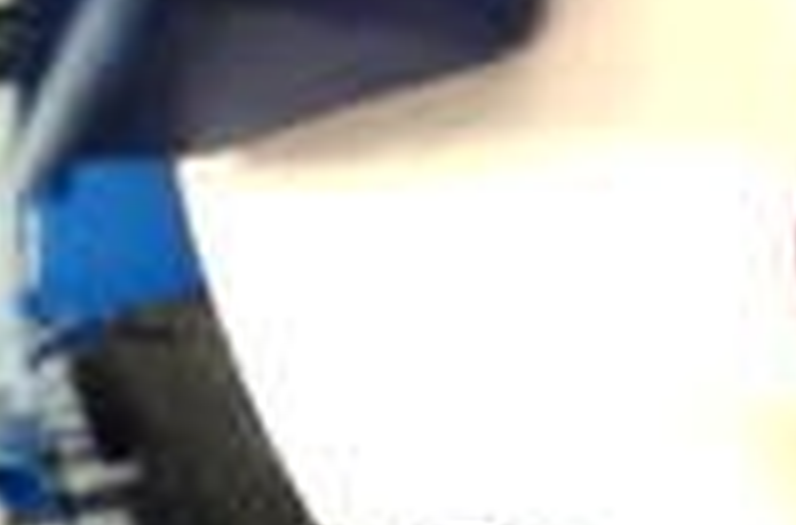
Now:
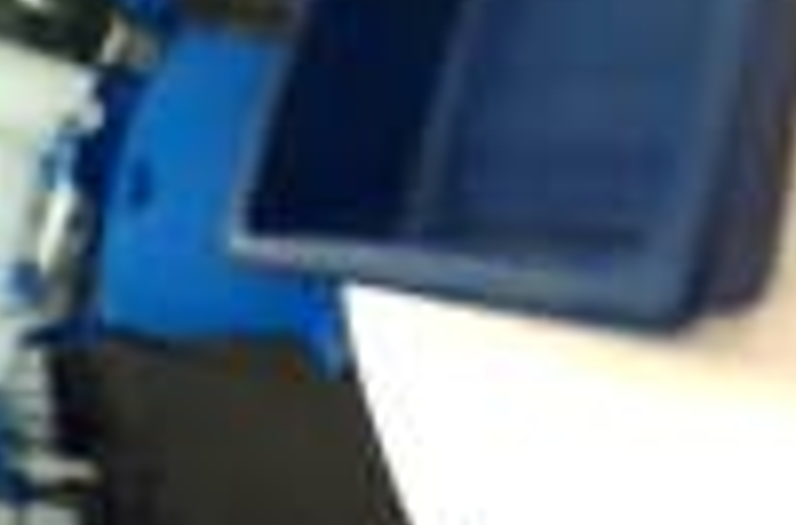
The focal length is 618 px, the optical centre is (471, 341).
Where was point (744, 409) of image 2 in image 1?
[565, 228]
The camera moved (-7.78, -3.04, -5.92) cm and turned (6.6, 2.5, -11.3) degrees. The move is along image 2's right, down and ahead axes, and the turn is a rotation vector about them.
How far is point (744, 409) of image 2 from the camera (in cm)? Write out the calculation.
Match in image 1: (565, 228)
Lens distortion: too large to triangulate
Estimated depth ≈ 20.9 cm
